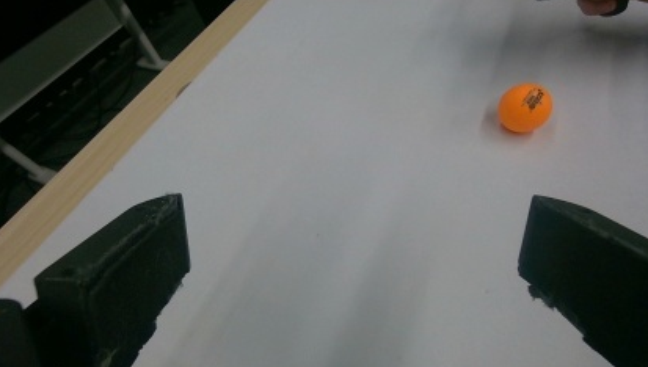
Prompt: Which is closer to the camera if you compare pixel column 254, row 96 and pixel column 477, row 167? Reply in plain English.
Response: Closer: pixel column 477, row 167

Prompt: Which is closer to the camera if you compare the ball located at column 526, row 107 and pixel column 87, row 135? Reply in plain English.
Response: Closer: the ball located at column 526, row 107

Prompt: Which is closer to the camera if you compare pixel column 143, row 118 and pixel column 378, row 88? Reply in plain English.
Response: Closer: pixel column 378, row 88

Prompt: Which is closer to the camera if you compare pixel column 231, row 162 and pixel column 302, row 83? Reply in plain English.
Response: Closer: pixel column 231, row 162

Prompt: How far is pixel column 302, row 83 from the ball located at column 526, row 107? A rough figure will do. Reply in plain English.
Response: Best guess: 23 centimeters.

Prompt: Give an estimate of the distance between pixel column 378, row 88 and pixel column 231, row 162. A rough figure will do. Reply in plain English.
Response: That's roughly 17 centimeters.

